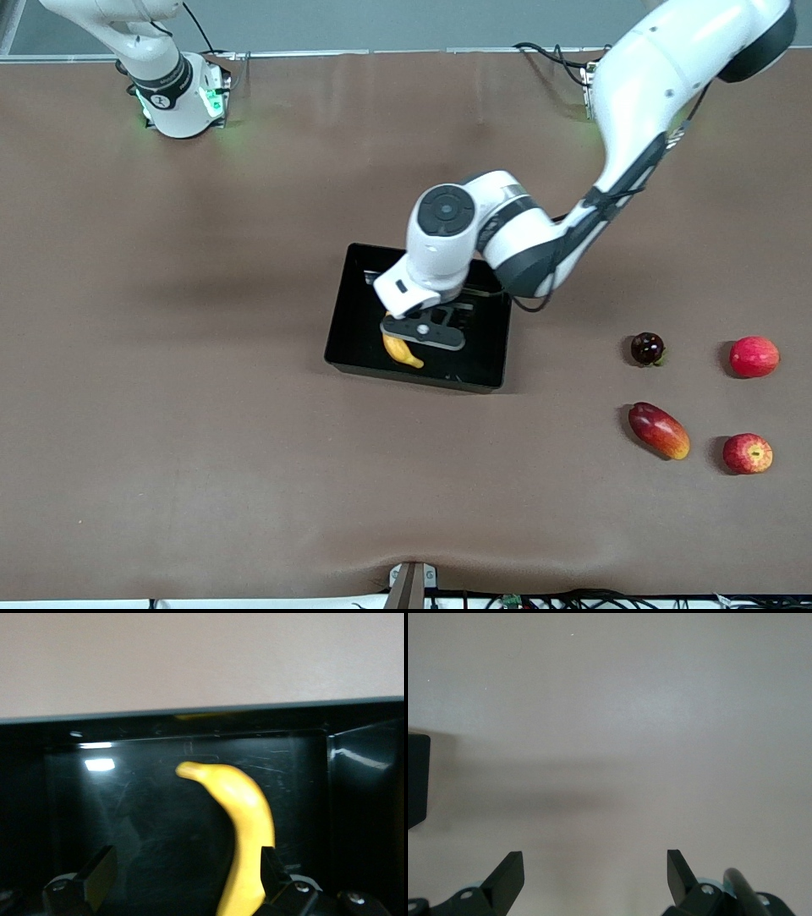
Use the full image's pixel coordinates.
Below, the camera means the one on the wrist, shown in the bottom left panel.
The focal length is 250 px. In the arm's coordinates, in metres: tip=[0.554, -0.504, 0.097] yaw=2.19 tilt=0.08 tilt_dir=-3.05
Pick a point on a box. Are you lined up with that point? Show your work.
Box: at (353, 776)
Where the gripper would land: (191, 823)
Error right in the picture ≈ 0.159 m
Error up in the picture ≈ 0.047 m
Picture right, in the arm's axes = (cos(yaw), sin(yaw)) = (cos(2.19), sin(2.19)) = (-0.580, 0.814)
Picture up, in the arm's axes = (-sin(yaw), cos(yaw)) = (-0.814, -0.580)
Move = error right × picture right + error up × picture up = 0.159 × (-0.580, 0.814) + 0.047 × (-0.814, -0.580) = (-0.130, 0.102) m
New position = tip + move = (0.554, -0.504) + (-0.130, 0.102) = (0.424, -0.402) m
Length of the move = √((-0.130)² + 0.102²) = 0.165 m
Lined up (within 0.02 m)? 0.165 ≥ 0.02, so no
